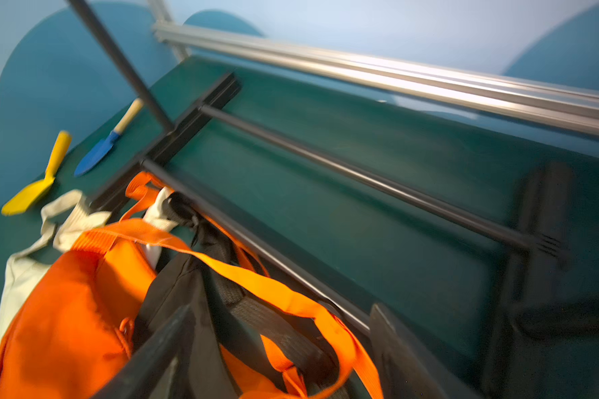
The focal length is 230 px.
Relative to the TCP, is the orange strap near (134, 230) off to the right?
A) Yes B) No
B
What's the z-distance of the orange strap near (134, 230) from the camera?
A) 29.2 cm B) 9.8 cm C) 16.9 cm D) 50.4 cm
A
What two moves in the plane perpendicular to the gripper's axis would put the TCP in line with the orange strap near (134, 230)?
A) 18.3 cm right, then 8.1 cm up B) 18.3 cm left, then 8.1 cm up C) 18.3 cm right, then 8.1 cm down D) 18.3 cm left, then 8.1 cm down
D
